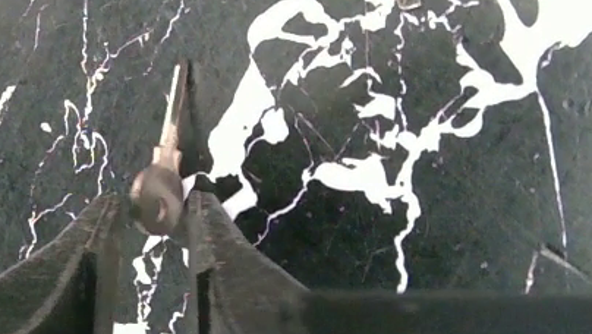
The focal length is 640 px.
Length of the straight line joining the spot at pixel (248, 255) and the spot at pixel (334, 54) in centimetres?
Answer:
About 5.8 centimeters
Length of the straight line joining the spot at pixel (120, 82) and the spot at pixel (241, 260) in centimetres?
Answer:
About 8.2 centimeters
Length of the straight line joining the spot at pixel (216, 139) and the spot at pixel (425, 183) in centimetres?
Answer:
About 5.2 centimeters
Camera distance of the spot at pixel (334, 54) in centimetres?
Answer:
About 14.7 centimeters
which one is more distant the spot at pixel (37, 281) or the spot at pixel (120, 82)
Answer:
The spot at pixel (120, 82)
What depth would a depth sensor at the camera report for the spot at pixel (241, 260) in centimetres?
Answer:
About 10.8 centimeters
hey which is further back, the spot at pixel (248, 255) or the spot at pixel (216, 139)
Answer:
The spot at pixel (216, 139)
